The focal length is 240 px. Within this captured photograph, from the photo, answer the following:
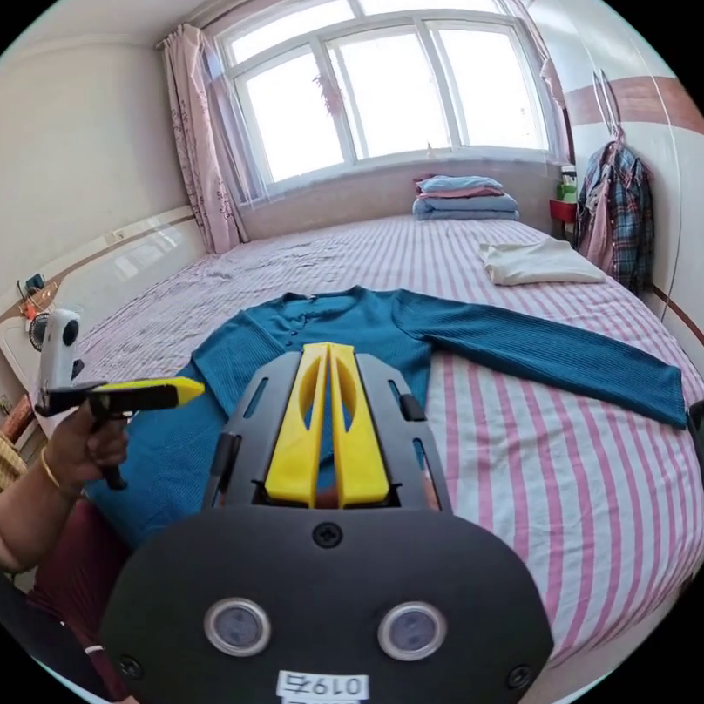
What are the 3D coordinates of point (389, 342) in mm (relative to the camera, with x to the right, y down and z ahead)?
(97, -23, 620)

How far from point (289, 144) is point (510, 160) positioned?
2600 mm

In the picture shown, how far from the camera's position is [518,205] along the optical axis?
6.534 feet

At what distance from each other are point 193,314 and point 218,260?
4.927ft

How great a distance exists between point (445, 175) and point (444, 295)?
214.8 centimetres

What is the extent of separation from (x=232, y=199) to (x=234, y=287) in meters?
2.125

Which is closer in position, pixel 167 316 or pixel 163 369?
pixel 163 369

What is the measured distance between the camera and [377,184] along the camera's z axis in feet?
7.362

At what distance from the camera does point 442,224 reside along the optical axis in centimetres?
160.1

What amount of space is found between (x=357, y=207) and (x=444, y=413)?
103.66 inches

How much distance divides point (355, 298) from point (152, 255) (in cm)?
263.8

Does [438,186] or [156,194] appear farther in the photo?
[156,194]

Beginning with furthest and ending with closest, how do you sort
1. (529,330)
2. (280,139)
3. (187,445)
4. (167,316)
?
1. (280,139)
2. (167,316)
3. (529,330)
4. (187,445)

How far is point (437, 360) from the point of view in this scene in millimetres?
553

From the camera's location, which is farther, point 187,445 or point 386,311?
point 386,311

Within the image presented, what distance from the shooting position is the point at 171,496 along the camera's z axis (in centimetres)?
34.3

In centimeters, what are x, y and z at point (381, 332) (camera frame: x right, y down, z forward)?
(8.1, -5.5, 67.7)

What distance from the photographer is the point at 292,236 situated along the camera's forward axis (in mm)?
2448

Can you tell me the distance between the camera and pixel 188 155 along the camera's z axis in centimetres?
204.3

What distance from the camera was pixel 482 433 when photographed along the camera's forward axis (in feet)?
1.260

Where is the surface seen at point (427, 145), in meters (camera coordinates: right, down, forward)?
(0.896, -2.288, 2.093)

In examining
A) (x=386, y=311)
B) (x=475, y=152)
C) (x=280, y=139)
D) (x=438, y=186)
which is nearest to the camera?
(x=386, y=311)

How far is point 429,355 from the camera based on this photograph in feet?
1.772
